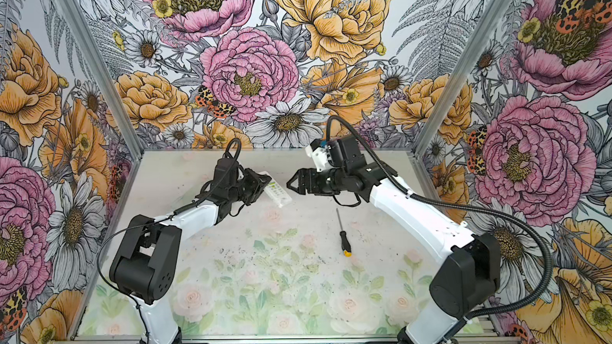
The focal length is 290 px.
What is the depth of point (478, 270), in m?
0.499
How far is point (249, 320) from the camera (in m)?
0.817
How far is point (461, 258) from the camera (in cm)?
44.8
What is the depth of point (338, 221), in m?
1.019
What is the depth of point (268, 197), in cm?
88.7
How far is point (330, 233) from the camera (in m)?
0.989
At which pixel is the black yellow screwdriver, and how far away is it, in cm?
(346, 248), 94.0 cm
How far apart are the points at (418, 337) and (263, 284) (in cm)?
41.9
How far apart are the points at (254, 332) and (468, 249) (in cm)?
56.6
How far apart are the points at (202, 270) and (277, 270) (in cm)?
22.9
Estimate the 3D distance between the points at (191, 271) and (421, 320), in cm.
62.9
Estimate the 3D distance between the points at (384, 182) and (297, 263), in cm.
45.8
